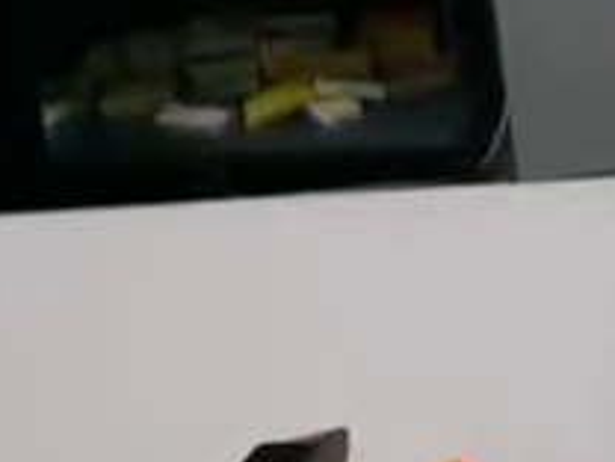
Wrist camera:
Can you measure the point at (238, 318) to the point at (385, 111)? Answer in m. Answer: 1.39
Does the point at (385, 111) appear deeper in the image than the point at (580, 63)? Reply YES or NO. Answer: YES.
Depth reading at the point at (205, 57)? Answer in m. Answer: 1.90
